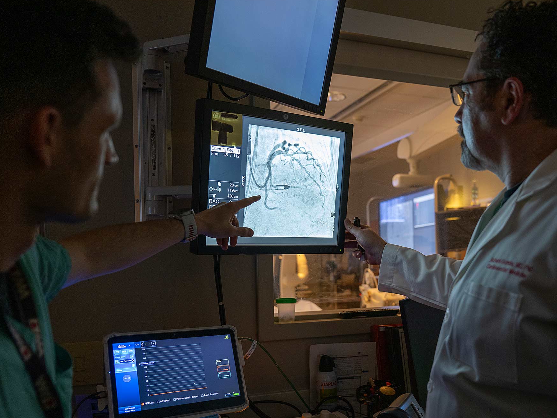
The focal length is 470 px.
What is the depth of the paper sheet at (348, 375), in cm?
183.9
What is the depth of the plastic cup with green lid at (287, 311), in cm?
181.6
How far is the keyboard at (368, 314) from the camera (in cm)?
195.4
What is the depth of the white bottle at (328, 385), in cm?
173.4
